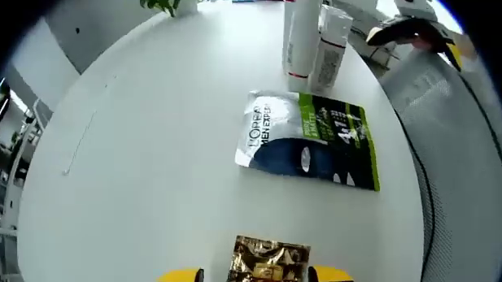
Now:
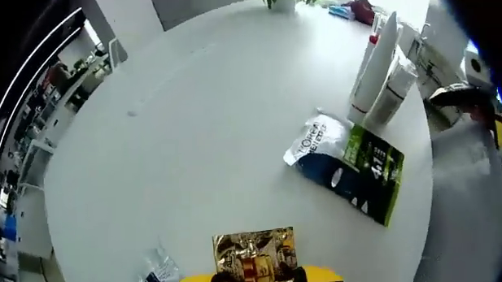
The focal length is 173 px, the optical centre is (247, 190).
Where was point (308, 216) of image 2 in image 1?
[291, 217]
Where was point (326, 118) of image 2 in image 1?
[265, 98]
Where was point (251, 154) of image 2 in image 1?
[195, 171]
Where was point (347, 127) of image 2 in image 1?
[292, 101]
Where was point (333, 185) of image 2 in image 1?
[306, 169]
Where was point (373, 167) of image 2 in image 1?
[340, 133]
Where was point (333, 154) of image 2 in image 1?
[291, 134]
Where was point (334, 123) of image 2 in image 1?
[277, 101]
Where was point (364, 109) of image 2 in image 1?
[305, 73]
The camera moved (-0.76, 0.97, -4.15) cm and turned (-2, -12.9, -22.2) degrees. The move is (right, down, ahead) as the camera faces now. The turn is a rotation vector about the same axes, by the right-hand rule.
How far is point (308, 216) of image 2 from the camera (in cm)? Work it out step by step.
In image 1: (291, 217)
Lens distortion: small
Without the rotation = (291, 217) rotated by (2, 12.9, 22.2) degrees = (320, 236)
Shift in y = 236 - 216 = 20 px
Pixels from centre = 236 - 190 = 46 px
Depth = (focal length * move down - pixels from centre * move ahead) / shift = (173 * 0.97 - 46 * (-4.15)) / 20 = (167.81 - (-190.9)) / 20 = 358.71 / 20 = 17.9 cm
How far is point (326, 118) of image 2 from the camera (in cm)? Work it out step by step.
In image 1: (265, 98)
Lens distortion: too large to triangulate
Estimated depth ≈ 21.2 cm
